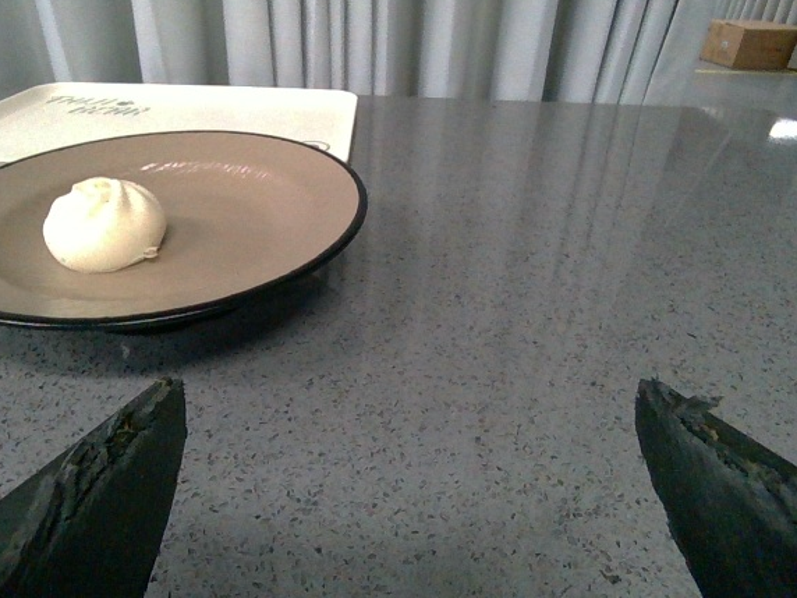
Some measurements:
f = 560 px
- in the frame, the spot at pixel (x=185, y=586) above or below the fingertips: Below
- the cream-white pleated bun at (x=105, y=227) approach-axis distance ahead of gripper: 6.3 inches
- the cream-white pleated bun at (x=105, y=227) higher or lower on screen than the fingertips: Higher
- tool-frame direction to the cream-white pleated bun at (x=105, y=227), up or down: Down
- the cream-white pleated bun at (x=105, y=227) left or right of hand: Left
